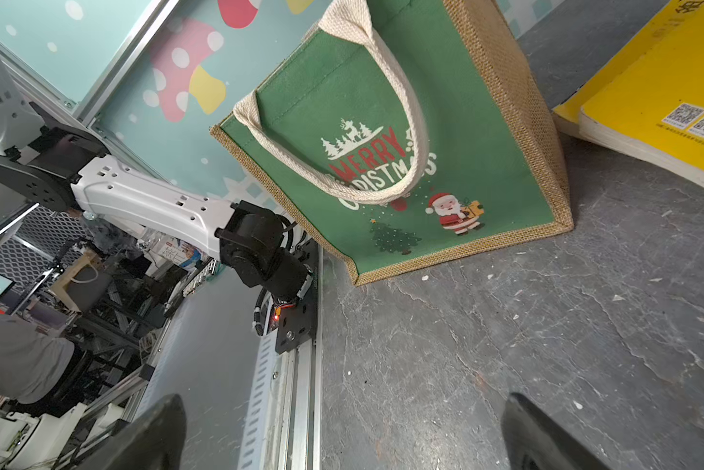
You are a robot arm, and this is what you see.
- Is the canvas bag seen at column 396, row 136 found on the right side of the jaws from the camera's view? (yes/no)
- yes
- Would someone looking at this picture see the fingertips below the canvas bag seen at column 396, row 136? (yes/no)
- Yes.
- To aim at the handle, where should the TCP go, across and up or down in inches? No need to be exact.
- 0 inches to the right and 4 inches up should do it.
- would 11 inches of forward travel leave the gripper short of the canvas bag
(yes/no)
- no
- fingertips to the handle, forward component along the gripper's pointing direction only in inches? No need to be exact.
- Approx. 7 inches.
